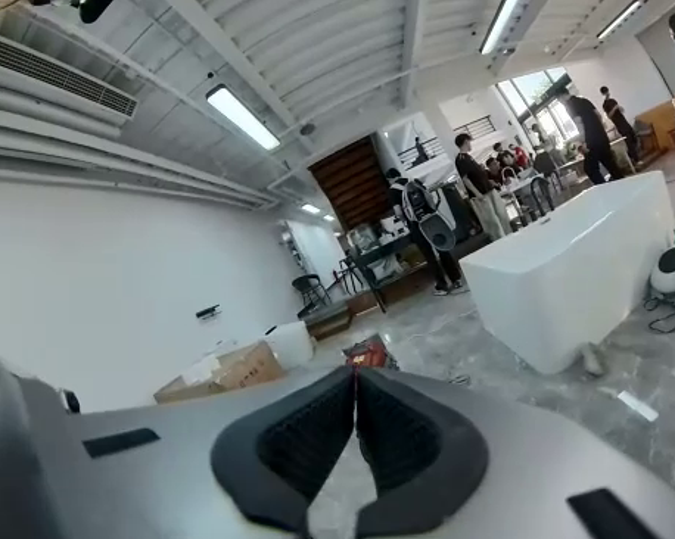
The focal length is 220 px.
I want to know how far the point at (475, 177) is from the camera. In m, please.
2.536 m
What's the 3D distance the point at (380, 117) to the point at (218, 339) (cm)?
378.6 cm
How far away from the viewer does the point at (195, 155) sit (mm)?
2329 mm
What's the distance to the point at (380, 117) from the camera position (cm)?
302.9 cm
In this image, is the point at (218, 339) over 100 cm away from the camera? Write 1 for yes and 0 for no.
1
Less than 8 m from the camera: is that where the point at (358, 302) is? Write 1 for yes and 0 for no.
1
